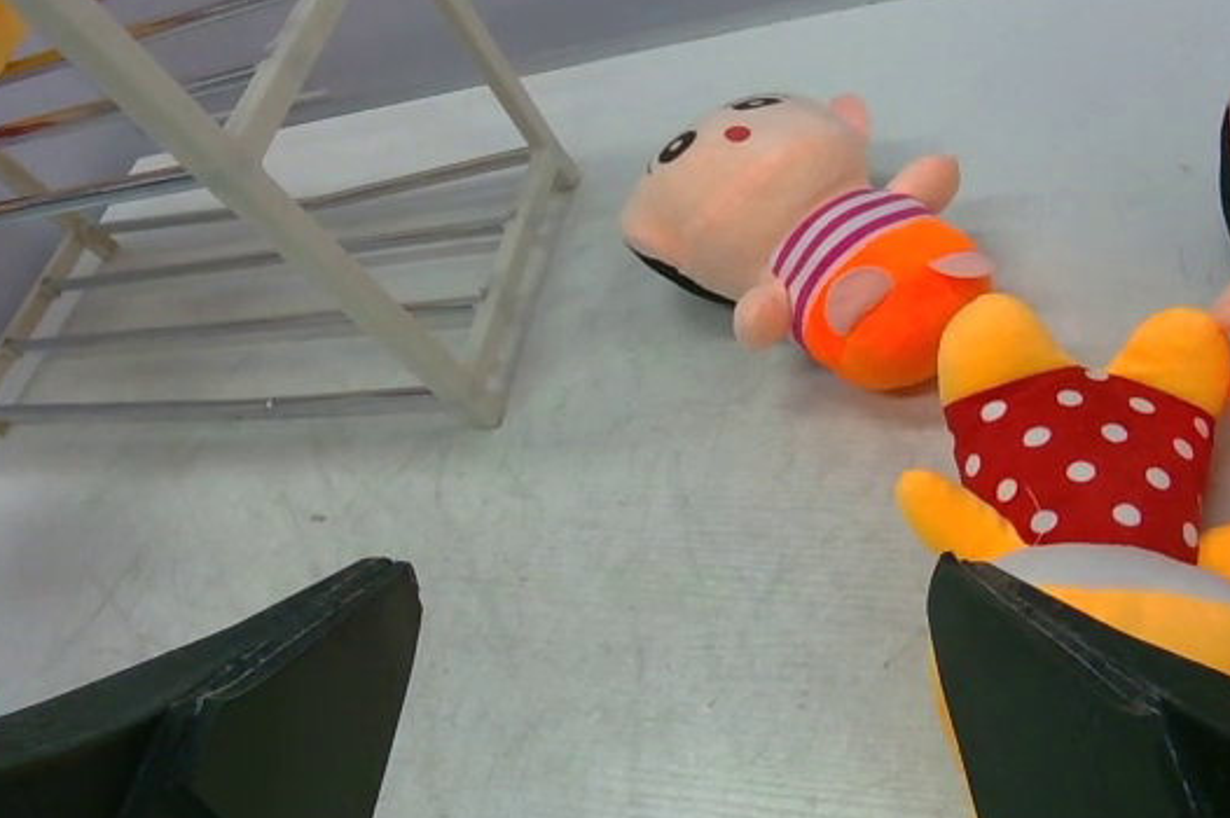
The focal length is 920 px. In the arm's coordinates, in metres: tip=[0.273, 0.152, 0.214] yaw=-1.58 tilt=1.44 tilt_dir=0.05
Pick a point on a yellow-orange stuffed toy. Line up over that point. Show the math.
Yellow-orange stuffed toy: at (1081, 463)
Spot straight below the gripper: (908, 809)
Gap right in the picture: about 0.079 m
Gap up in the picture: about 0.088 m
Picture right, in the arm's axes = (cos(yaw), sin(yaw)) = (cos(-1.58), sin(-1.58)) = (-0.009, -1.000)
Picture up, in the arm's axes = (-sin(yaw), cos(yaw)) = (1.000, -0.009)
Move = gap right * picture right + gap up * picture up = 0.079 * (-0.009, -1.000) + 0.088 * (1.000, -0.009) = (0.087, -0.080) m
Target = tip + move = (0.273, 0.152) + (0.087, -0.080) = (0.360, 0.072) m
Distance to move = sqrt(0.087^2 + (-0.080)^2) = 0.118 m
Already lined up (within 0.02 m)? 0.118 >= 0.02, so no
